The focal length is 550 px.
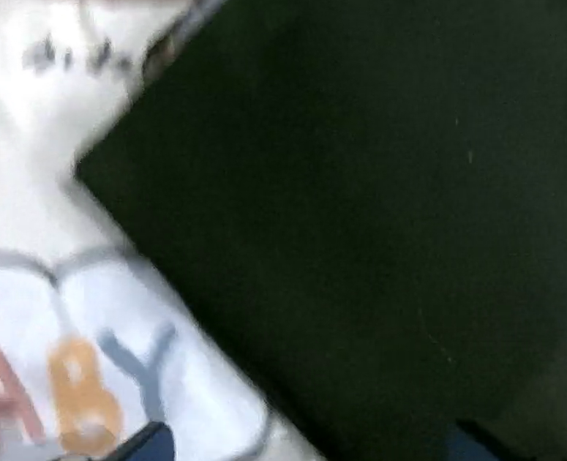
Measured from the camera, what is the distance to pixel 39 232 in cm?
23.2

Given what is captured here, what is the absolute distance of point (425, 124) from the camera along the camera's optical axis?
0.706 ft

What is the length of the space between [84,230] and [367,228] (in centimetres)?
12.7

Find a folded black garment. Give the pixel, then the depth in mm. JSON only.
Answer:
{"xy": [411, 170], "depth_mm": 213}

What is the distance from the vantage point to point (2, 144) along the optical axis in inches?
9.18

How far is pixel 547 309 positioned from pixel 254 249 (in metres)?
0.132

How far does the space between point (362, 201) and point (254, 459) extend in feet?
0.407

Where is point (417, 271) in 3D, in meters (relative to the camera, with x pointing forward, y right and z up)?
(0.213, 0.054, -0.016)

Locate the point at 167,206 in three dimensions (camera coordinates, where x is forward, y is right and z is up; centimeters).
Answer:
(21.0, -4.6, 1.0)

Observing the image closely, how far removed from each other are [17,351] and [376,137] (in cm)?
18.2

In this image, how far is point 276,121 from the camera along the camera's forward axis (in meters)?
0.211

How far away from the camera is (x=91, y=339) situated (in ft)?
0.741

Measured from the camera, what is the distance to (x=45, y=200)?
234 millimetres

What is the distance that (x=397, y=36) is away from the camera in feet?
0.709

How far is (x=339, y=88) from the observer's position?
212 millimetres
